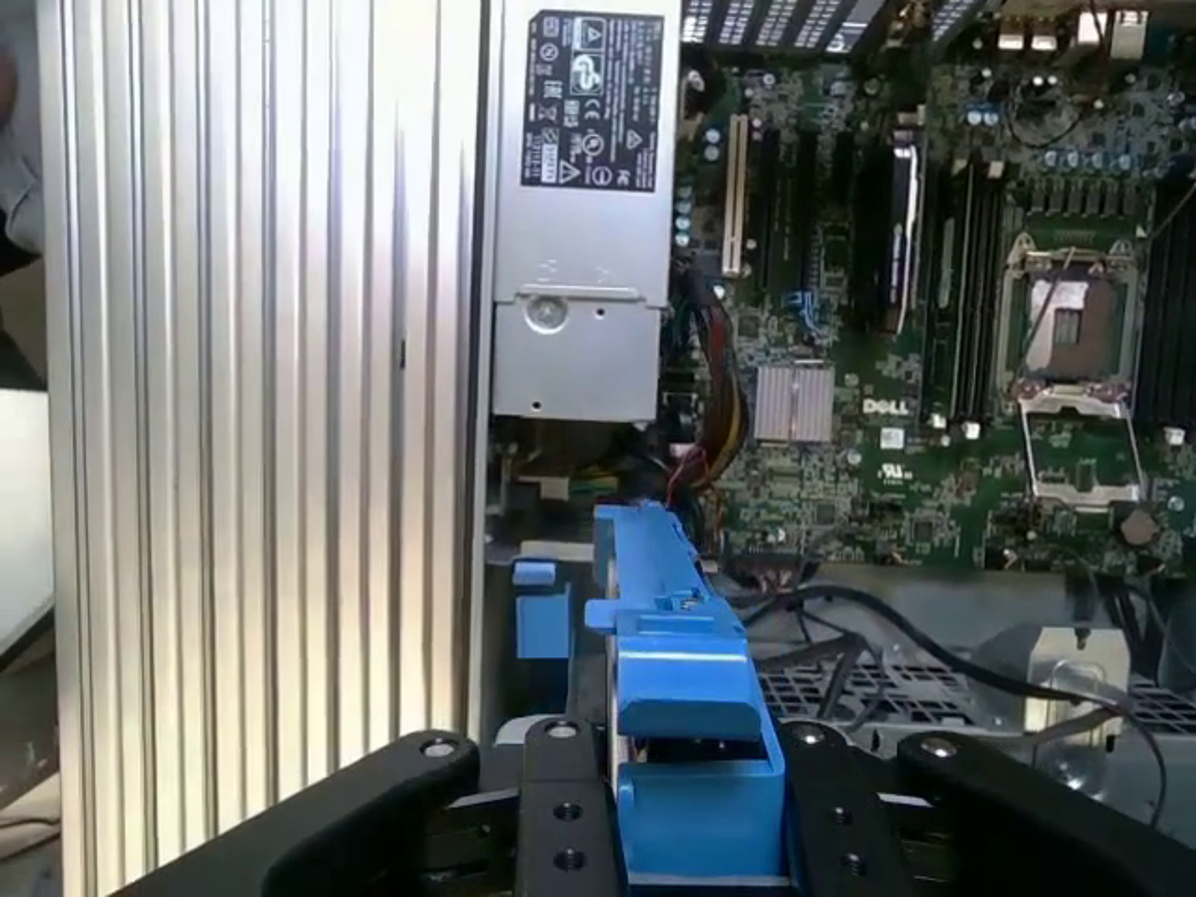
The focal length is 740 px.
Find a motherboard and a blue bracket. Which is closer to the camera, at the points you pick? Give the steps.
Motherboard: at (953, 279), depth ≈ 42.3 cm
Blue bracket: at (699, 817), depth ≈ 9.8 cm
Compare the depths: 9.8 < 42.3
Answer: blue bracket
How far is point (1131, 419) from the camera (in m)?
0.430
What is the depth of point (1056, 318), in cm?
42.5
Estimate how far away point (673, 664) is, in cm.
10.7
